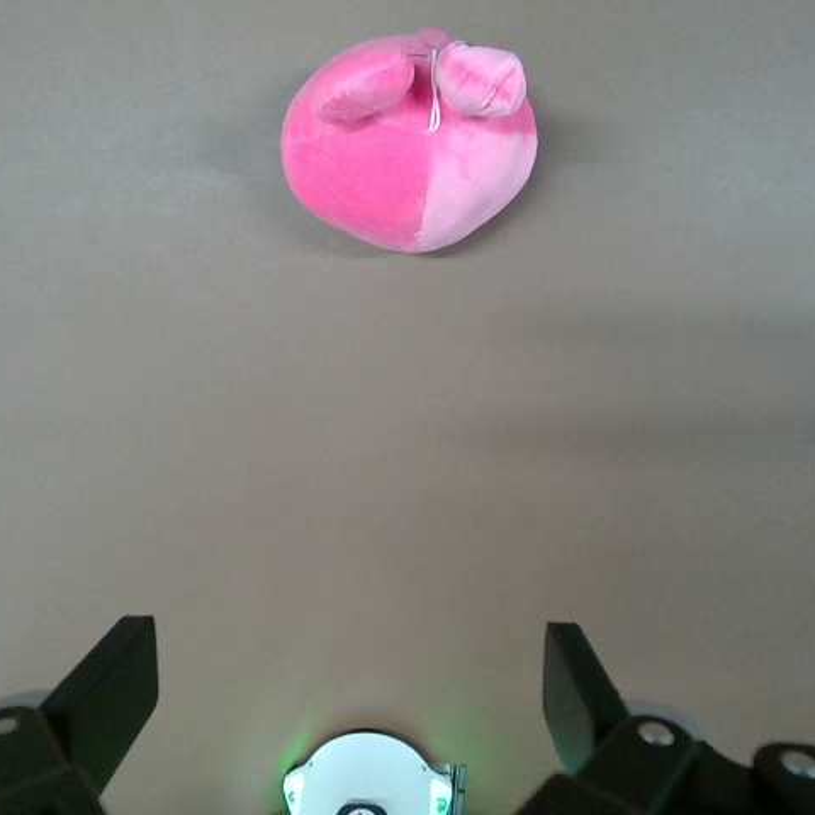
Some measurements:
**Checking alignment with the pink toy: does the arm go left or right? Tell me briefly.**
Right, judging by the image.

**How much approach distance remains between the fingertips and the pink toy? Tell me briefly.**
265 millimeters in the pointing direction.

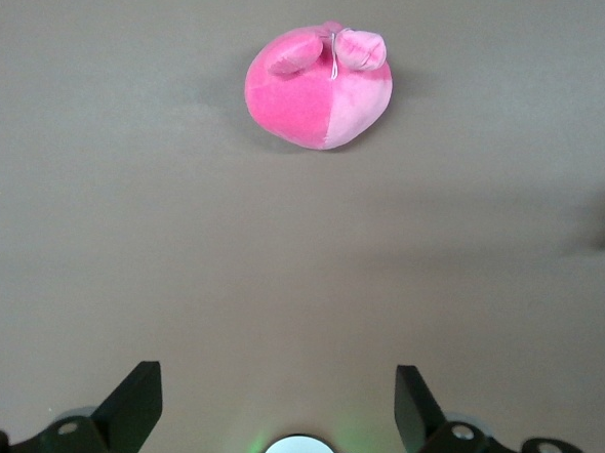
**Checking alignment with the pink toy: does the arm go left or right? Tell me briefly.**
Right, judging by the image.

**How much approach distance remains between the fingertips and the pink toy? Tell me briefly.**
289 millimeters in the pointing direction.

